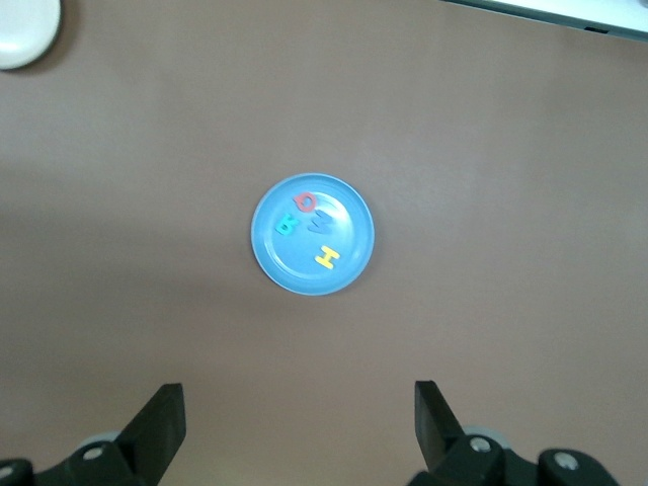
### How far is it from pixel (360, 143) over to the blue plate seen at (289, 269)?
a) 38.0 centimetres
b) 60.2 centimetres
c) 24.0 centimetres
c) 24.0 centimetres

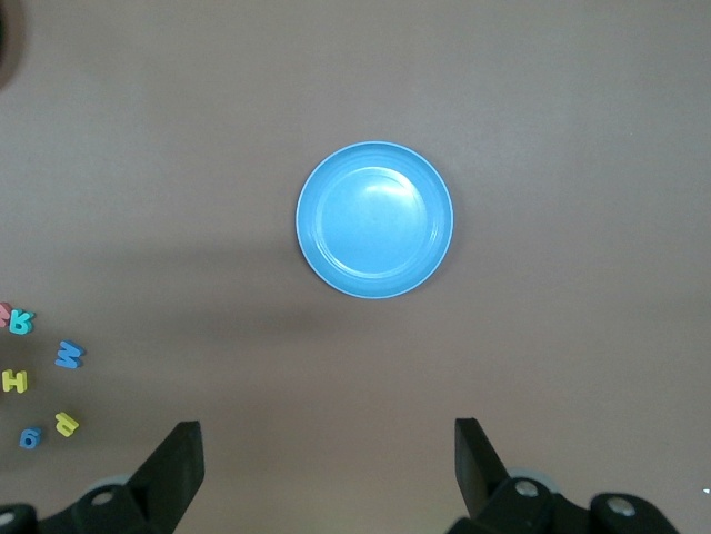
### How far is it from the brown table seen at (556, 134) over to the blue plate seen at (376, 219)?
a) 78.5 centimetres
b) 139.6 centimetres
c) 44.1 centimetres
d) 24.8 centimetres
d) 24.8 centimetres

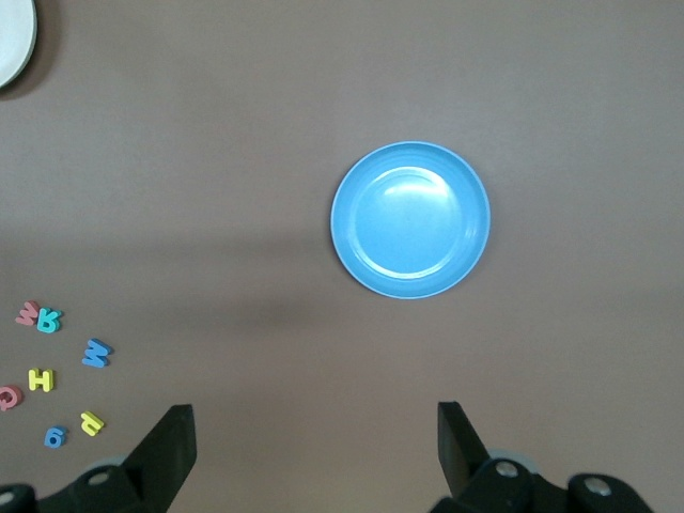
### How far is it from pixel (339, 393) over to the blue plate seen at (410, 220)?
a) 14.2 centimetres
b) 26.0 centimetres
b) 26.0 centimetres

